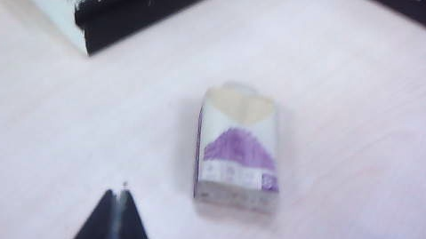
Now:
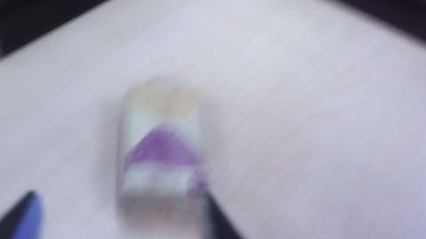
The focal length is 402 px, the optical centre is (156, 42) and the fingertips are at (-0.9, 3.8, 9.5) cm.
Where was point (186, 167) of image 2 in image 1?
[259, 167]
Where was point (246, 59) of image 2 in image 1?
[321, 73]
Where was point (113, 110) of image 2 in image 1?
[193, 107]
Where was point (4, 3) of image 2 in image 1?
[104, 4]
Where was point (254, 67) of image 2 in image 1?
[329, 81]
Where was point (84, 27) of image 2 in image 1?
[168, 31]
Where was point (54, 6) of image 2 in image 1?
[144, 10]
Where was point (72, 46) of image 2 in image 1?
[157, 47]
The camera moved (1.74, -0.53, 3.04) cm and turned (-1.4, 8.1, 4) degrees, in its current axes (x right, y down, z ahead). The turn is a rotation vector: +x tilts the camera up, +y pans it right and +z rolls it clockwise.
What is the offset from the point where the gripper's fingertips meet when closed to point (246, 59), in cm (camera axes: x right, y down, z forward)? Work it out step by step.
Match in image 1: (321, 73)
Lens distortion: small, but there's too little parallax to triangulate reliably
Estimated depth ≈ 33.9 cm
Right of the camera = (x − centre x) × depth / focal length = (246 − 156) × 33.9 / 402 = 7.6 cm
Down from the camera = (y − centre y) × depth / focal length = (59 − 42) × 33.9 / 402 = 1.4 cm
Offset = (right, down, depth) − fingertips = (7.6, 1.4, 33.9) − (-0.9, 3.8, 9.5) = (8.5, -2.4, 24.4) cm
If I closed now, would that point be between the fingertips? no
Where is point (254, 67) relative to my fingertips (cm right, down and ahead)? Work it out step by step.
Match in image 1: (329, 81)
Lens distortion: small, but there's too little parallax to triangulate reliably
Estimated depth ≈ 33.3 cm
Right of the camera = (x − centre x) × depth / focal length = (254 − 156) × 33.3 / 402 = 8.1 cm
Down from the camera = (y − centre y) × depth / focal length = (67 − 42) × 33.3 / 402 = 2.1 cm
Offset = (right, down, depth) − fingertips = (8.1, 2.1, 33.3) − (-0.9, 3.8, 9.5) = (9.0, -1.7, 23.8) cm
If I closed now, would that point be between the fingertips? no
